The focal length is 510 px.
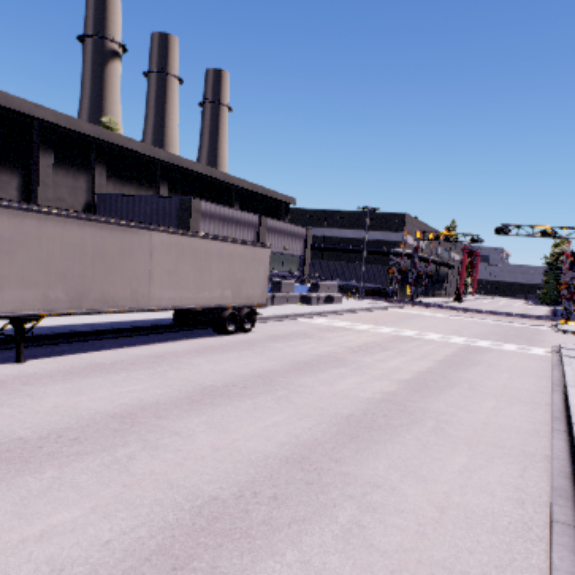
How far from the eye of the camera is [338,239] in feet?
225

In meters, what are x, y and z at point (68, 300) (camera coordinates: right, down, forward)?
(-5.93, 0.46, 14.68)

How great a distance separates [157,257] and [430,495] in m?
12.9

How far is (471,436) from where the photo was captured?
9917 mm

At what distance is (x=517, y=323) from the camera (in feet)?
144

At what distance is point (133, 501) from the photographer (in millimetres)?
6378

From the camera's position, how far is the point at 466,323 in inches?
1532

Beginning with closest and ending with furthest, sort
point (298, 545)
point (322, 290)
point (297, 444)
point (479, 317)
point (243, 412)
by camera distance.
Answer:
point (298, 545) → point (297, 444) → point (243, 412) → point (322, 290) → point (479, 317)

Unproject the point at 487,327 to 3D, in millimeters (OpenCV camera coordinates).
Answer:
(15465, 3159, 37605)

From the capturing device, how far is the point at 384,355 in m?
19.7

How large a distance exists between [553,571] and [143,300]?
1449 centimetres

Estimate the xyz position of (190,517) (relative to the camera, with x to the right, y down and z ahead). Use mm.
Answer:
(-1159, 2817, 6033)

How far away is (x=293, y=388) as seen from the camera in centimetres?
1302

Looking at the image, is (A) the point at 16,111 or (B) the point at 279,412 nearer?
(B) the point at 279,412

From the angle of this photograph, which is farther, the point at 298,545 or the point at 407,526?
the point at 407,526

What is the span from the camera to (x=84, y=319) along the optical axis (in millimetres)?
21312

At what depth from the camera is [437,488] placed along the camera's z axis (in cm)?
722

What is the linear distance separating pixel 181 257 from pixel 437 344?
13.3 m

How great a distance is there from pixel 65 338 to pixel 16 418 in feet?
28.1

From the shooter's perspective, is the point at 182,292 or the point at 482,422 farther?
the point at 182,292

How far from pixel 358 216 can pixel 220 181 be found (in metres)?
24.3

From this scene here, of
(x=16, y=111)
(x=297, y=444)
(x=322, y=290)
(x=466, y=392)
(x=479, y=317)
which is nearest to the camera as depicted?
(x=297, y=444)

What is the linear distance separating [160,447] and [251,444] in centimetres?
149
